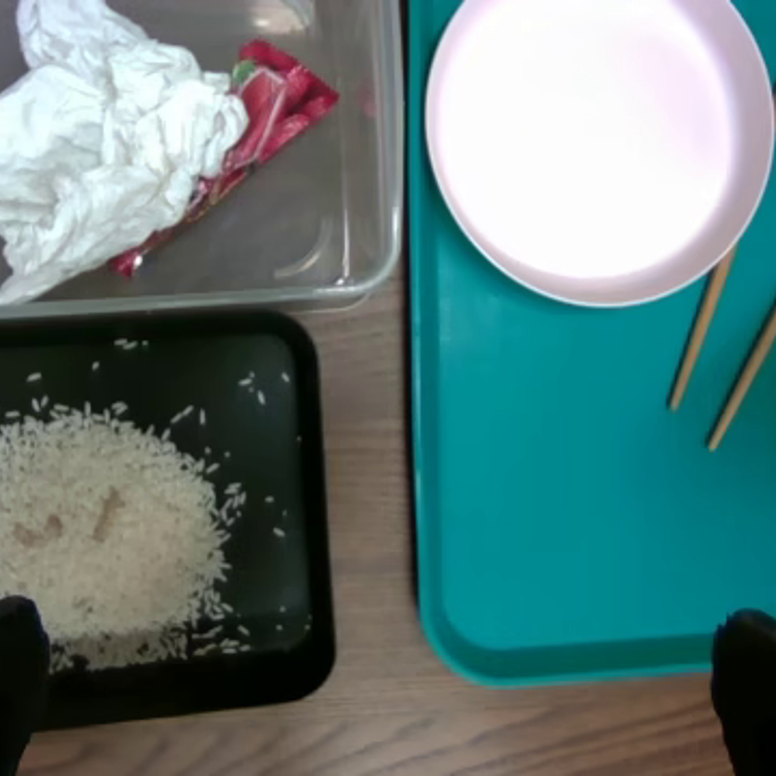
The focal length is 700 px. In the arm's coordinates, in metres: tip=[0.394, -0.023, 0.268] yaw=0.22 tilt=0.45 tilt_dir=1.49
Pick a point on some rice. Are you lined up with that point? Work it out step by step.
Rice: at (87, 509)
Where the gripper would land: (307, 439)
Gap right in the picture ≈ -0.109 m
Gap up in the picture ≈ -0.036 m
Picture right, in the arm's axes = (cos(yaw), sin(yaw)) = (cos(0.22), sin(0.22)) = (0.976, 0.218)
Picture up, in the arm's axes = (-sin(yaw), cos(yaw)) = (-0.218, 0.976)
Move = gap right * picture right + gap up * picture up = -0.109 * (0.976, 0.218) + (-0.036) * (-0.218, 0.976) = (-0.099, -0.059) m
Target = tip + move = (0.394, -0.023) + (-0.099, -0.059) = (0.295, -0.082) m
Distance to move = sqrt((-0.099)^2 + (-0.059)^2) = 0.115 m
Lined up (within 0.02 m)? 0.115 >= 0.02, so no
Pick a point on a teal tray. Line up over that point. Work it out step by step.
Teal tray: at (604, 535)
Where the gripper would land: (307, 439)
Gap right in the picture ≈ 0.165 m
Gap up in the picture ≈ -0.054 m
Picture right, in the arm's axes = (cos(yaw), sin(yaw)) = (cos(0.22), sin(0.22)) = (0.976, 0.218)
Picture up, in the arm's axes = (-sin(yaw), cos(yaw)) = (-0.218, 0.976)
Move = gap right * picture right + gap up * picture up = 0.165 * (0.976, 0.218) + (-0.054) * (-0.218, 0.976) = (0.173, -0.017) m
Target = tip + move = (0.394, -0.023) + (0.173, -0.017) = (0.567, -0.040) m
Distance to move = sqrt(0.173^2 + (-0.017)^2) = 0.174 m
Already lined up (within 0.02 m)? 0.174 >= 0.02, so no
